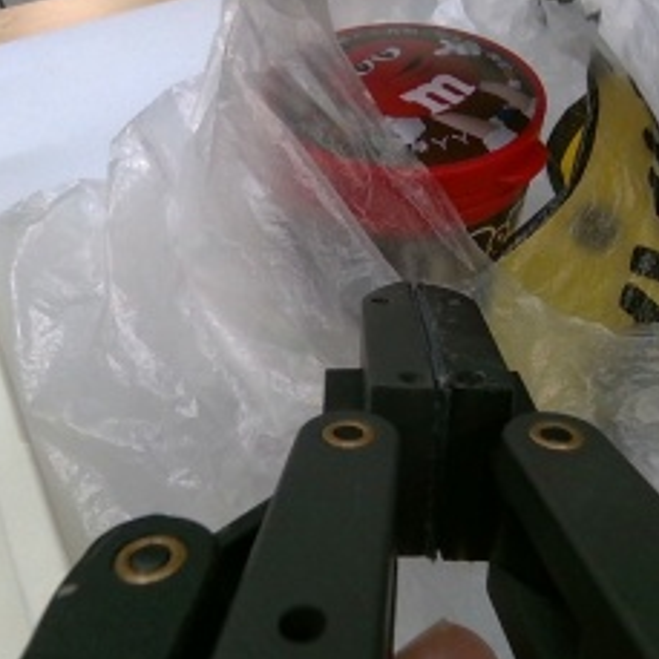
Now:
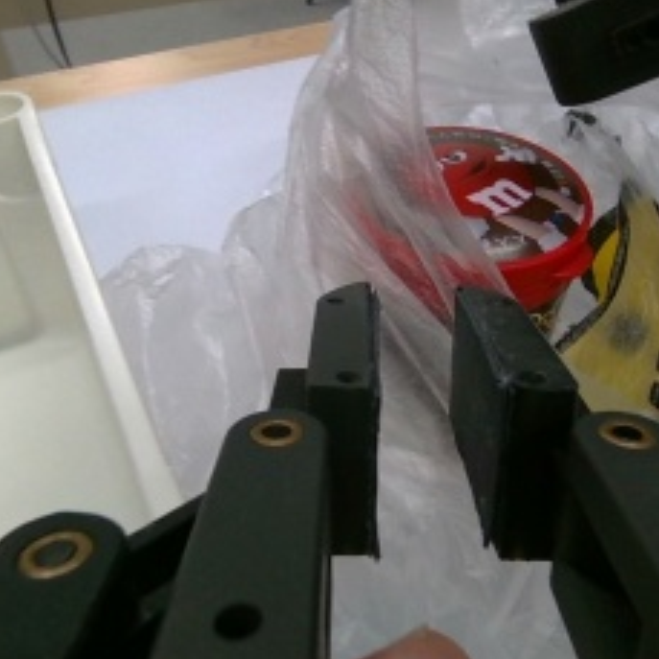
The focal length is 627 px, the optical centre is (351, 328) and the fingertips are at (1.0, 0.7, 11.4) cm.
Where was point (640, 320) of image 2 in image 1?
[611, 211]
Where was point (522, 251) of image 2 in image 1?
[464, 152]
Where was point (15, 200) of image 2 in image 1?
out of view
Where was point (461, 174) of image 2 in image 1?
[395, 71]
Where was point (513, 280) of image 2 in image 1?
[453, 188]
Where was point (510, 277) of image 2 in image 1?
[449, 185]
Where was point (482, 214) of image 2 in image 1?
[417, 113]
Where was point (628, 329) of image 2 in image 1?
[597, 221]
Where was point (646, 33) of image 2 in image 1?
out of view
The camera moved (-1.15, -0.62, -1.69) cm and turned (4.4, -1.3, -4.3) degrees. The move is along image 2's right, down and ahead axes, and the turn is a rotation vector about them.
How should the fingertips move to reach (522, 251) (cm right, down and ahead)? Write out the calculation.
Match in image 1: (464, 152)
Lens distortion: small
Without the rotation = (464, 152) rotated by (-4.4, 1.3, 4.3) degrees = (488, 212)
Parallax in y = 212 - 251 = -39 px
Pixels from centre = 212 - 328 = -116 px
Depth = (focal length · move down - pixels from centre · move ahead) / parallax = (627 · (-0.62) - (-116) · (-1.69)) / (-39) = (-388.74 - 196.04) / (-39) = -584.78 / (-39) = 15.0 cm
Right of the camera = (x - centre x) · depth / focal length = (522 - 351) · 15.0 / 627 = 4.1 cm
Down from the camera = (y - centre y) · depth / focal length = (251 - 328) · 15.0 / 627 = -1.8 cm
From the fingertips = (right, down, depth) - fingertips = (4.1, -1.8, 15.0) - (1.0, 0.7, 11.4) = (3.1, -2.5, 3.6) cm
Would the fingertips close on that exact spot? no
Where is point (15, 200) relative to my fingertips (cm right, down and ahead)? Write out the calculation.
Match in image 1: out of view, so can't triangulate
Estimated depth ≈ 18.8 cm
Right of the camera = (x - centre x) · depth / focal length = (15 - 351) · 18.8 / 627 = -10.1 cm
Down from the camera = (y - centre y) · depth / focal length = (200 - 328) · 18.8 / 627 = -3.8 cm
From the fingertips = (right, down, depth) - fingertips = (-10.1, -3.8, 18.8) - (1.0, 0.7, 11.4) = (-11.1, -4.5, 7.4) cm
Would the fingertips close on that exact spot? no
